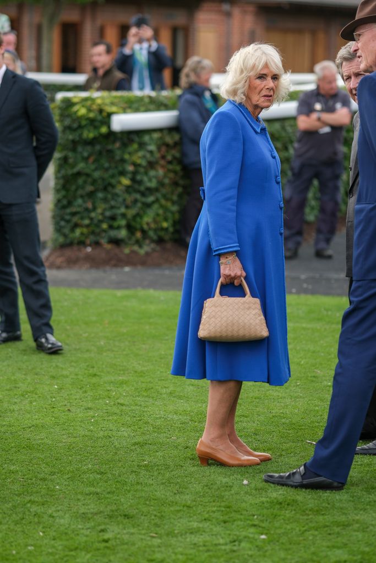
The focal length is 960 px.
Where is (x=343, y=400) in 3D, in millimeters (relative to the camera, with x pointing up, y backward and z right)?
(-496, -4004, 646)

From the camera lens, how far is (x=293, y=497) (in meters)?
4.11

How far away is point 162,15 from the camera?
118ft

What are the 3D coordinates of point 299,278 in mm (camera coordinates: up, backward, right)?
(32, -10180, 1182)

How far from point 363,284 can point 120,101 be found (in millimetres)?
7271

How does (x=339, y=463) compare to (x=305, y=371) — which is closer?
(x=339, y=463)

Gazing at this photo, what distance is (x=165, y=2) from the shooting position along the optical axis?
35.7 meters

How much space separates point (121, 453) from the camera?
4766mm

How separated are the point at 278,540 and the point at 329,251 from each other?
26.1ft

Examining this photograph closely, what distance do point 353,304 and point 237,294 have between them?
64 cm

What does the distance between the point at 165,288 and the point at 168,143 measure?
2.25 m

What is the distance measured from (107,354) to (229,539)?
3348 mm

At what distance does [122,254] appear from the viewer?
35.8 ft

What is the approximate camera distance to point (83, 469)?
4508 mm

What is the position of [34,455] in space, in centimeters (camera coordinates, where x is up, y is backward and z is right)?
(-85, -471, -75)

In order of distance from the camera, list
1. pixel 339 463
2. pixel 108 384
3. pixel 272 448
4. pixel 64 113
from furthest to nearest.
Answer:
pixel 64 113, pixel 108 384, pixel 272 448, pixel 339 463

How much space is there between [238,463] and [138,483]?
0.53 meters

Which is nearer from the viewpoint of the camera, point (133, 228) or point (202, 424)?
point (202, 424)

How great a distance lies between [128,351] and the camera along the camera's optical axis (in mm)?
7023

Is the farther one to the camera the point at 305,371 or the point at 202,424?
the point at 305,371

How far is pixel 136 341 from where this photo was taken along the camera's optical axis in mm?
7328

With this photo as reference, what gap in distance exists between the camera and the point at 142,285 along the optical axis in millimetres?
9828

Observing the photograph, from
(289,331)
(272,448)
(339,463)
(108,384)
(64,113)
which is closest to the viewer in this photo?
(339,463)
